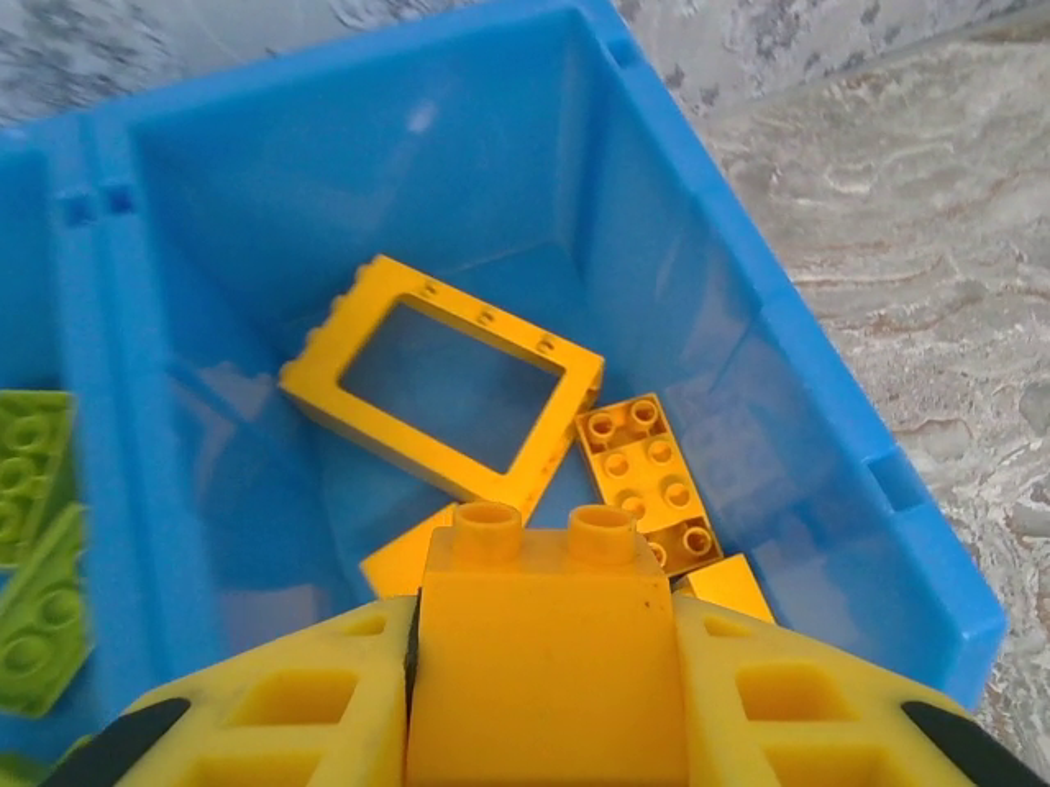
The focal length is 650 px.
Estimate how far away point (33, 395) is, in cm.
23.4
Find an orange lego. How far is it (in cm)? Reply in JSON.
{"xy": [632, 451], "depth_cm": 22.8}
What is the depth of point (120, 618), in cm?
12.2
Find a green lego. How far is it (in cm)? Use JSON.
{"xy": [38, 479], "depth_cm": 22.5}
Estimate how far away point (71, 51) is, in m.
0.20
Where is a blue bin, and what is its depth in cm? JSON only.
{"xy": [501, 146], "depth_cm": 22.8}
